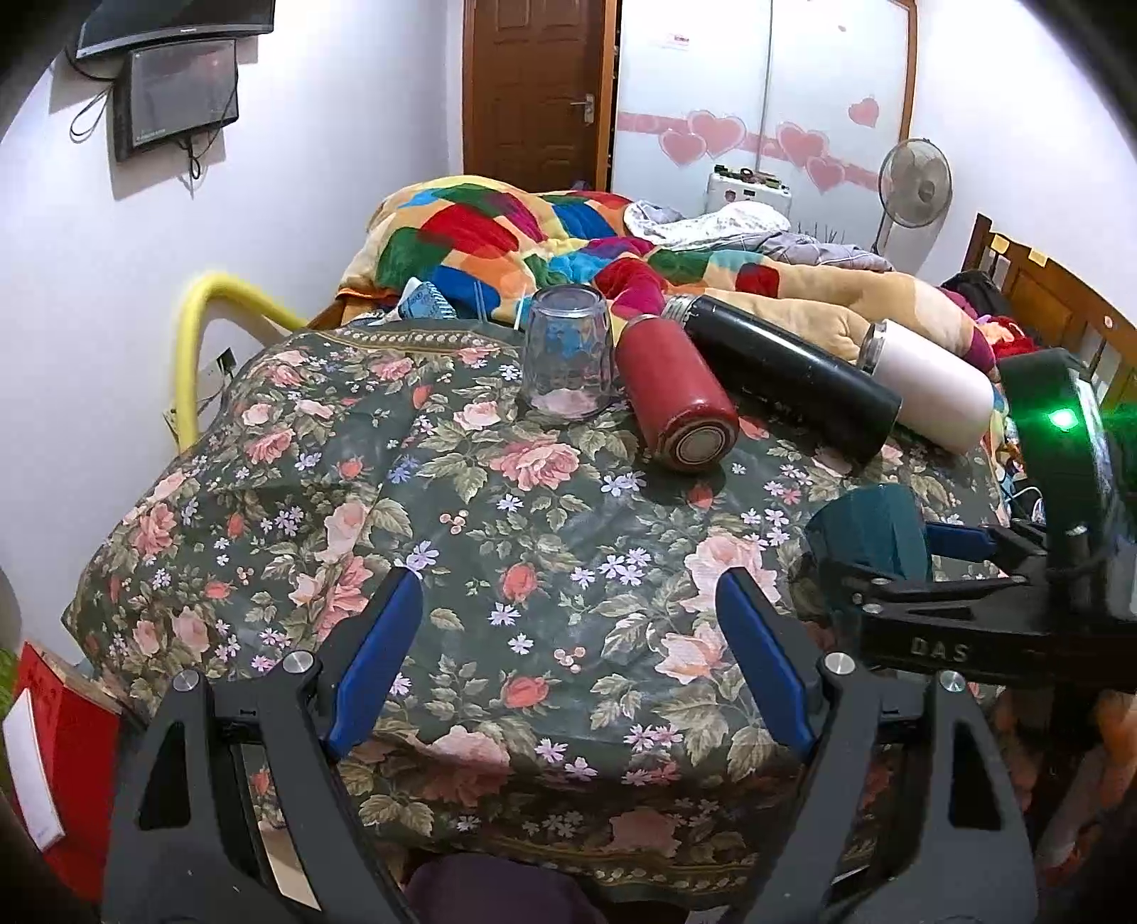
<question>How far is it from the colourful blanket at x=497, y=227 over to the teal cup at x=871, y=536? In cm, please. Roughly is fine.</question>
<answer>About 75 cm apart.</answer>
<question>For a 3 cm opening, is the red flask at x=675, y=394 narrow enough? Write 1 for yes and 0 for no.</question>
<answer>0</answer>
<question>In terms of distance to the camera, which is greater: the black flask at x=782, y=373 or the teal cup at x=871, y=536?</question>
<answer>That would be the black flask.</answer>
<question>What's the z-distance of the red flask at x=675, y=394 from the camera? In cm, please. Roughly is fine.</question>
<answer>The red flask at x=675, y=394 sits about 26 cm away.</answer>
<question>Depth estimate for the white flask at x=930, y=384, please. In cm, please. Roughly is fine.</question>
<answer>It's 27 cm away.</answer>
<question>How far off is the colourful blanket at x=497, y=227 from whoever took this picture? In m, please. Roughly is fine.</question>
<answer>Depth: 0.71 m.</answer>
